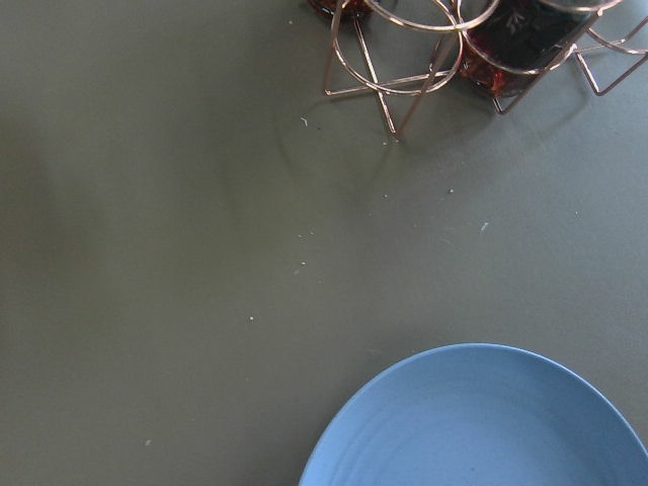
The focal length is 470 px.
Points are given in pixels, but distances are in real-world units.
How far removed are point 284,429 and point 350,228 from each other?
0.452 feet

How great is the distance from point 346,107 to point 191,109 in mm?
113

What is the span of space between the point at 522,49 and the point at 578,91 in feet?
0.37

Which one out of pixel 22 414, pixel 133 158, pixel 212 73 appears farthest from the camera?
pixel 212 73

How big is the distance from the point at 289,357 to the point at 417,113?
0.670 ft

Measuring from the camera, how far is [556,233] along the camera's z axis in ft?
1.13

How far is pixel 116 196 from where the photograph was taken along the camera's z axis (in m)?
0.31

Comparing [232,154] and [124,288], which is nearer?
[124,288]

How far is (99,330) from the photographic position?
0.952 feet

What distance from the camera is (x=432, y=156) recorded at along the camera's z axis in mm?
350

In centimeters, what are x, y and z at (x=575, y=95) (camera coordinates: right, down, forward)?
(20.3, -12.2, 38.1)

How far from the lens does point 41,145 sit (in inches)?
12.44

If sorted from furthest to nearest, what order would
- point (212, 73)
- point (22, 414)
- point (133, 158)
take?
point (212, 73)
point (133, 158)
point (22, 414)

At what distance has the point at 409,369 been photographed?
0.933 feet

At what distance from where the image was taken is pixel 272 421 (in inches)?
11.38

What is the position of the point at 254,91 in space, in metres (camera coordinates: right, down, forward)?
(-0.051, -0.113, 0.346)

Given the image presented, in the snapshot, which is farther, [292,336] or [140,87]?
[140,87]

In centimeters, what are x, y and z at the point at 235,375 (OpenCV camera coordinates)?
(-5.5, 8.1, 29.3)

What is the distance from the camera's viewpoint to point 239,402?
0.949ft

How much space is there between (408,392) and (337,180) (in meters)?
0.15

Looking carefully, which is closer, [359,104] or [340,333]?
[340,333]

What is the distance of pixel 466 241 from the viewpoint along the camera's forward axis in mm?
335

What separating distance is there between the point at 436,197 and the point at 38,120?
11.09 inches
